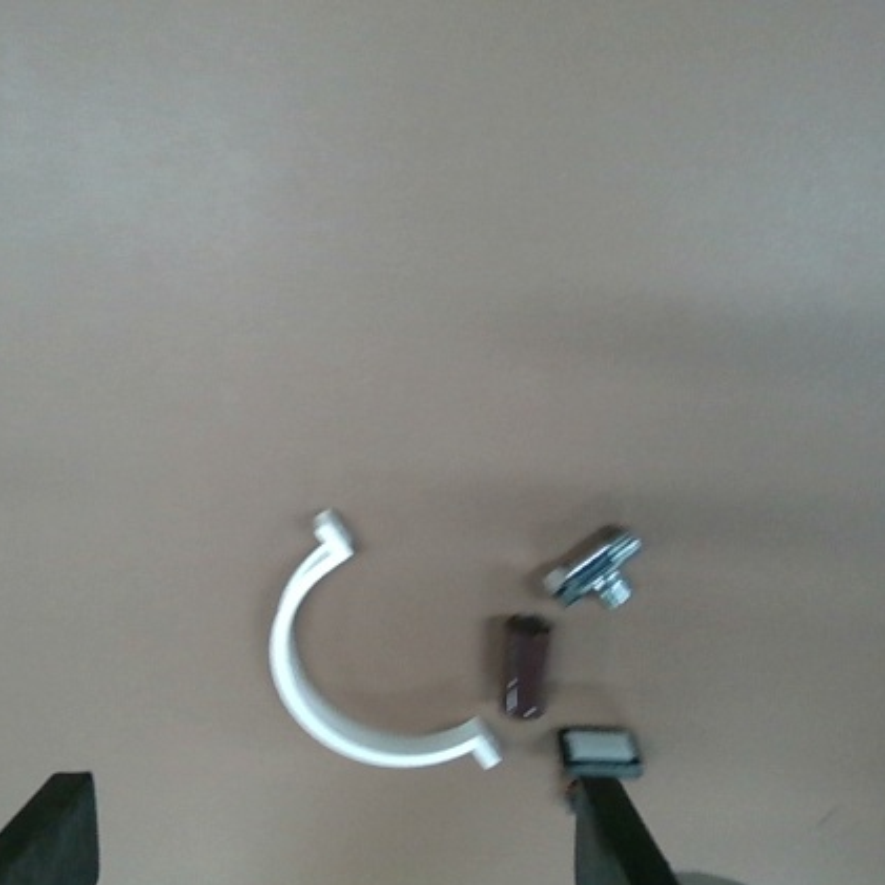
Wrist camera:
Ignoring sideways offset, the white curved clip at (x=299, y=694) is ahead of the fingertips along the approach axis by 35 centimetres.
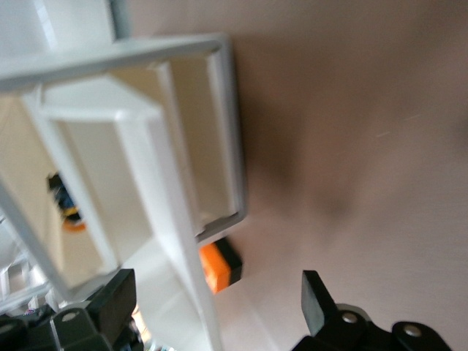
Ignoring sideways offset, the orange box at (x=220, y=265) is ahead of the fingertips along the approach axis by 39 centimetres.
